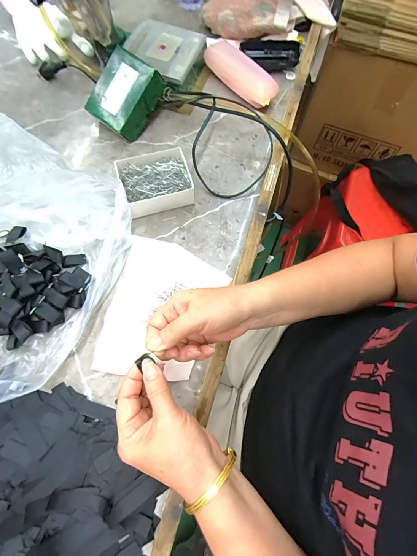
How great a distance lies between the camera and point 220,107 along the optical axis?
1.440ft

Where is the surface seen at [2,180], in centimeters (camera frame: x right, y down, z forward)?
(-28.9, -13.8, 39.6)

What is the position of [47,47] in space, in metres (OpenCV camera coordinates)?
(-0.295, -0.422, 0.516)

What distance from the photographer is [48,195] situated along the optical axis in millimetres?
399

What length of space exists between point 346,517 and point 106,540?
0.247 metres

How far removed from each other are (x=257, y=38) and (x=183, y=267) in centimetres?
46.5

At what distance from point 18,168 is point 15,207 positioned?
0.197 ft

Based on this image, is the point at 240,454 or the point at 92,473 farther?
the point at 240,454

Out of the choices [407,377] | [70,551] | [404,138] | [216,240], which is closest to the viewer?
[407,377]

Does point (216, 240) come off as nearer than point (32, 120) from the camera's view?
Yes

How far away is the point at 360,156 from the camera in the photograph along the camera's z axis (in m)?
0.751

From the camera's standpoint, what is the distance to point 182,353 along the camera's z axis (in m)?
0.282

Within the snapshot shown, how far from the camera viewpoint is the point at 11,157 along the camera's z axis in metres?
0.408

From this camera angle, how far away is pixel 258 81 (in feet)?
1.559

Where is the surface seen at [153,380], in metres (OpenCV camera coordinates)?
(-0.050, 0.093, 0.255)

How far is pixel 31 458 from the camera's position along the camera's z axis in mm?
297

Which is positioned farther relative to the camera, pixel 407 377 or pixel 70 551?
pixel 70 551

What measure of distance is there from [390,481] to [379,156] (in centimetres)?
77.9

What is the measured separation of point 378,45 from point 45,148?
623mm

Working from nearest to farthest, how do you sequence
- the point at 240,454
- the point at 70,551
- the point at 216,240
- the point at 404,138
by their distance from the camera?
the point at 70,551
the point at 240,454
the point at 216,240
the point at 404,138

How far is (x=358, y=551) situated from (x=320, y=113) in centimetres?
77.6

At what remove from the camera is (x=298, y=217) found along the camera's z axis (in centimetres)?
102.8

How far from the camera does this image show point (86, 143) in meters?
0.468
